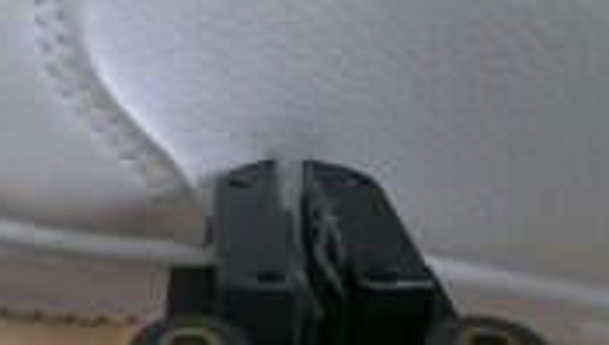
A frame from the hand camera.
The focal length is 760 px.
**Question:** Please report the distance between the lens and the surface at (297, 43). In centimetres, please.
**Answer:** 10.6cm

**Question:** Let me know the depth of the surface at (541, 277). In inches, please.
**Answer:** 5.4in

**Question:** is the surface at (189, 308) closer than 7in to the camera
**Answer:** Yes

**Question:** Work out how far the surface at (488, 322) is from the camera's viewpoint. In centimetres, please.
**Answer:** 7.8cm

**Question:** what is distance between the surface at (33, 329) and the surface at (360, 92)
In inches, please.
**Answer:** 2.6in

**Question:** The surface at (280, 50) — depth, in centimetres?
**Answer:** 10.5cm

